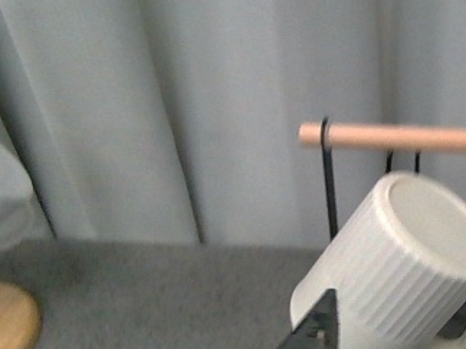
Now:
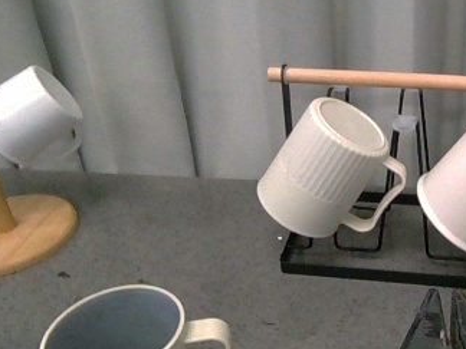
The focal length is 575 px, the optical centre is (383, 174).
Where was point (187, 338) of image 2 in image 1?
out of view
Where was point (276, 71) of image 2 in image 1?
[313, 130]
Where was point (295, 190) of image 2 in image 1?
[355, 328]
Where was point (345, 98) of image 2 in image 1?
[415, 163]
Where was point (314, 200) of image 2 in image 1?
[383, 342]
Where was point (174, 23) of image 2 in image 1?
[160, 46]
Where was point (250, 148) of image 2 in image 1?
[271, 208]
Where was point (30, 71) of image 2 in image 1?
out of view
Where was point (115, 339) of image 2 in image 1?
out of view
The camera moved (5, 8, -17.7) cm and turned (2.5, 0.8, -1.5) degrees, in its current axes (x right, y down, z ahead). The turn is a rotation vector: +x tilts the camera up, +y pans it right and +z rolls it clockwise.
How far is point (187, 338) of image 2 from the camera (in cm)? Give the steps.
In image 1: out of view, so can't triangulate
Depth by eye ≈ 35.8 cm
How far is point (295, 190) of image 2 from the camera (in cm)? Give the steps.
In image 1: (355, 328)
Lens distortion: small
Without the rotation = (355, 328) rotated by (-2.5, -0.8, 1.5) degrees = (342, 354)
Shift in y = 354 − 190 = 164 px
Pixels from centre = 354 − 174 = 180 px
Depth = (focal length × move down − pixels from centre × move ahead) / shift = (575 × 8 − 180 × (-17.7)) / 164 = (4600 − (-3186)) / 164 = 7786 / 164 = 47.5 cm
